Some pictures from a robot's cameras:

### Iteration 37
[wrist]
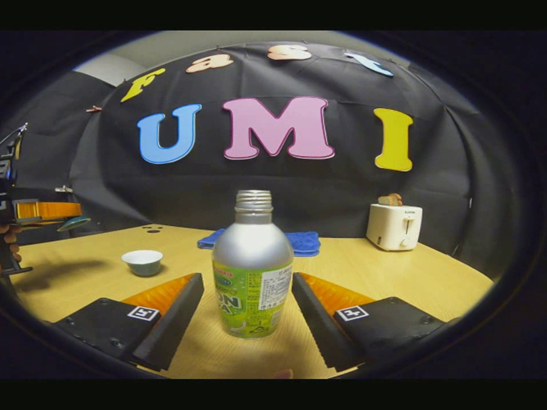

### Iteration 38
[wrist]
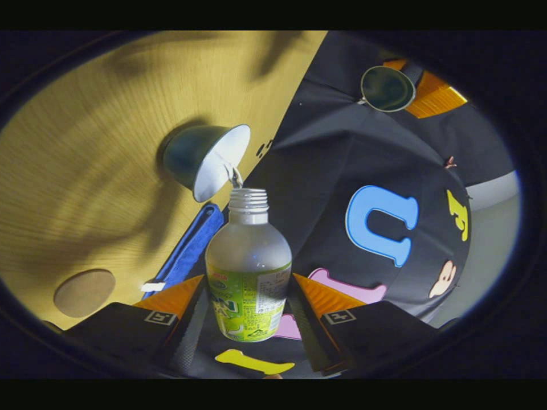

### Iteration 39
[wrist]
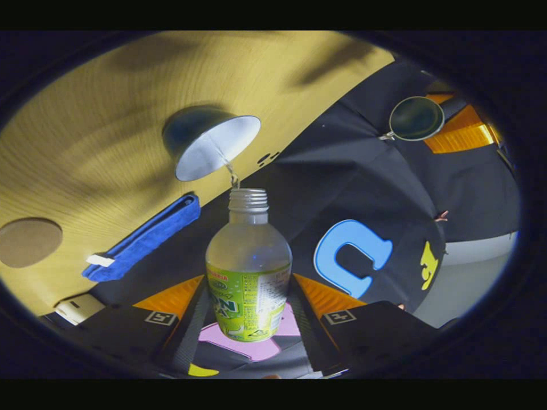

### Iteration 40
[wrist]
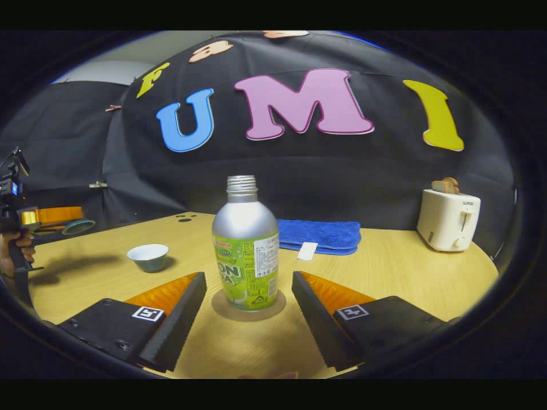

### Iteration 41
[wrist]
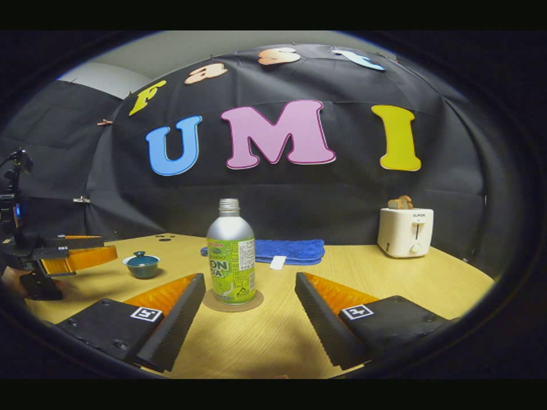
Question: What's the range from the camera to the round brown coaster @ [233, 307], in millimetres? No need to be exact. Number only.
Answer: 201

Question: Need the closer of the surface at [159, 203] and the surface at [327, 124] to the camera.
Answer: surface at [327, 124]

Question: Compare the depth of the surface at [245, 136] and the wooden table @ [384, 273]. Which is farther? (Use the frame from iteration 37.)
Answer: surface at [245, 136]

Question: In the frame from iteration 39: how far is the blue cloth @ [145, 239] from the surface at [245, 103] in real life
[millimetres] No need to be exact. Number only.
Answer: 362

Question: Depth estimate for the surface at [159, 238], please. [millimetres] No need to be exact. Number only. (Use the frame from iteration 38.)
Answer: 223

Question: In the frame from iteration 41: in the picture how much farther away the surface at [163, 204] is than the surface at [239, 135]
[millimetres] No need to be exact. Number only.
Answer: 118

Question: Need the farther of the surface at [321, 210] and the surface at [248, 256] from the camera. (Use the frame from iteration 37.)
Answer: surface at [321, 210]

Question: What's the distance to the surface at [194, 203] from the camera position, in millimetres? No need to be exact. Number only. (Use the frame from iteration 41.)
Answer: 625

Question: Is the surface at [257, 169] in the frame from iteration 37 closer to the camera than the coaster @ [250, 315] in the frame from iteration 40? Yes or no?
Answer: no

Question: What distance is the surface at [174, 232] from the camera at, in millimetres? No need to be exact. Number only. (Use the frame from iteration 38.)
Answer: 273

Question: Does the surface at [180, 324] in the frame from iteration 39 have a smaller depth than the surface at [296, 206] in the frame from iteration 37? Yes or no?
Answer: yes

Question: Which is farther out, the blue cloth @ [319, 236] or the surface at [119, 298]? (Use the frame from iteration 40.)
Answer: blue cloth @ [319, 236]

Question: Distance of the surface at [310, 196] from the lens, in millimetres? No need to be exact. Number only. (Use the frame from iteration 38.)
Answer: 567

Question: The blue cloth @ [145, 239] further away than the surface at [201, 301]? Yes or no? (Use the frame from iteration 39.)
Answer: yes

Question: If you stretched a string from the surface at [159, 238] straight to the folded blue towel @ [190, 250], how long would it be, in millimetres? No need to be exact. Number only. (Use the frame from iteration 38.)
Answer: 140

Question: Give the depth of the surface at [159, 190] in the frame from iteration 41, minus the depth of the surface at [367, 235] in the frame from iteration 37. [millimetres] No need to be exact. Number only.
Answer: 86

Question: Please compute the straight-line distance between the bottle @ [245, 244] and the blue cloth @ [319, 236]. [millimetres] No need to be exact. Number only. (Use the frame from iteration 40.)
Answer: 281

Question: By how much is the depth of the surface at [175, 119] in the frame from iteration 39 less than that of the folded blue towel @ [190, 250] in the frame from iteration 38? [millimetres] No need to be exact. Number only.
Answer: 213

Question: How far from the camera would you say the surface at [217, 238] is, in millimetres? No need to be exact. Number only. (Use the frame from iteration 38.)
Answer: 112

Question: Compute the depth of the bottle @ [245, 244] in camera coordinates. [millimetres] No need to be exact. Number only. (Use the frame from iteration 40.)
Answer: 143

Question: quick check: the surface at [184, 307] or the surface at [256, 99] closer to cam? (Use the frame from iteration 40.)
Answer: surface at [184, 307]

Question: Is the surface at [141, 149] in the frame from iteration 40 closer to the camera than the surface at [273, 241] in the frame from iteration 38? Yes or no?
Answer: no

